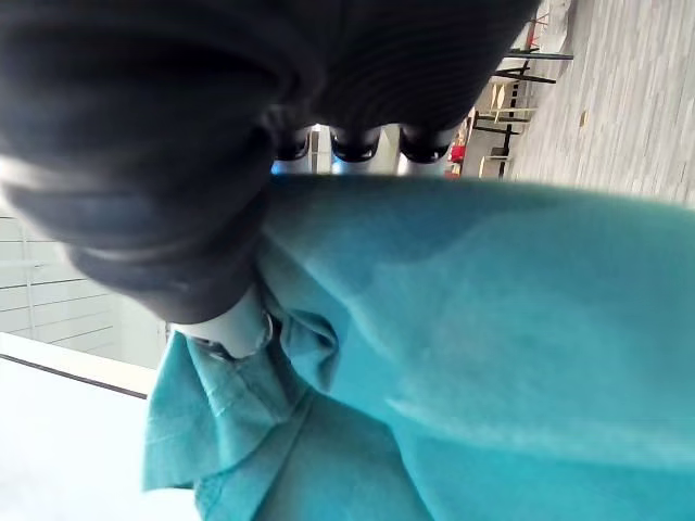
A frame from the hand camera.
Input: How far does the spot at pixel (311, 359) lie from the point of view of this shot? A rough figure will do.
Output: 0.09 metres
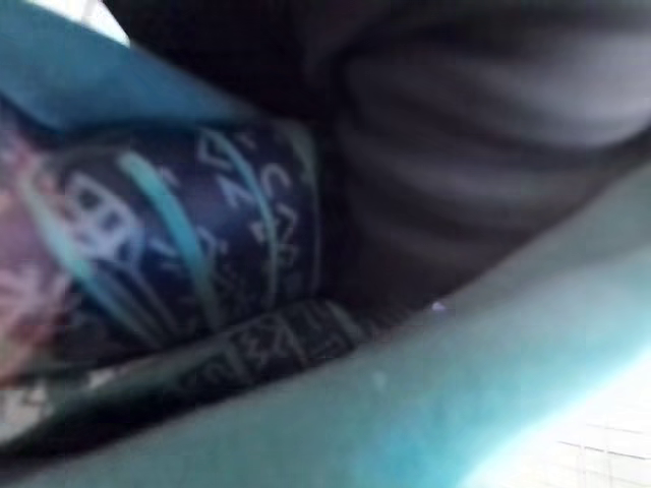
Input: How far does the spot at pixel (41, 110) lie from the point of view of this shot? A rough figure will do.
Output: 0.06 metres
